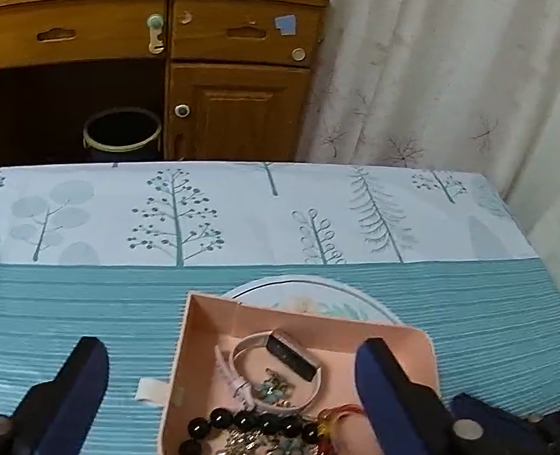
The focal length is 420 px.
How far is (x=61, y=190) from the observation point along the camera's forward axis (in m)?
0.372

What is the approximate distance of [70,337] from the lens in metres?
0.272

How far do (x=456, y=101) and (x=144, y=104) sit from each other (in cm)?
96.9

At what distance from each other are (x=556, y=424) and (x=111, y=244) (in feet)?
1.153

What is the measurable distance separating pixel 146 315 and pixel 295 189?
8.21 inches

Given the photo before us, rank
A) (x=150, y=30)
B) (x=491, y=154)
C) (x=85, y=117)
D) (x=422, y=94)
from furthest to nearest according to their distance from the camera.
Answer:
1. (x=85, y=117)
2. (x=150, y=30)
3. (x=422, y=94)
4. (x=491, y=154)

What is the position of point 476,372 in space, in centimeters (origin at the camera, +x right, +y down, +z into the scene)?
(17.5, 12.4, 31.9)

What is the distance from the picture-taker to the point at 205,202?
1.301 ft

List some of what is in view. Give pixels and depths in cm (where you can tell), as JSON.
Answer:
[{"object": "black bead bracelet", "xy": [230, 418]}, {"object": "pink tray", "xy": [190, 320], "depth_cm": 26.5}, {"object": "wooden desk", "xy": [88, 37], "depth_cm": 75.1}, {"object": "white strap watch", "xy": [277, 354], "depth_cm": 28.8}]

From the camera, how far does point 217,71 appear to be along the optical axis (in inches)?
35.30

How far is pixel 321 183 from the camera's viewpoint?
0.451 meters

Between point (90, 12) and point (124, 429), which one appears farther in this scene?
point (90, 12)

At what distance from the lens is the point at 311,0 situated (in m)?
0.820

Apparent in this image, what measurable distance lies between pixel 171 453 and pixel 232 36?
2.759 feet

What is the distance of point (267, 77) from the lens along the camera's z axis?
37.00 inches

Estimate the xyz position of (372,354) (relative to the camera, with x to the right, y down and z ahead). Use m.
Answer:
(0.026, 0.034, 0.107)

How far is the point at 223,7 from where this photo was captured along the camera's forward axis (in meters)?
0.788

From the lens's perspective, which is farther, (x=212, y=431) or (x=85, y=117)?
(x=85, y=117)
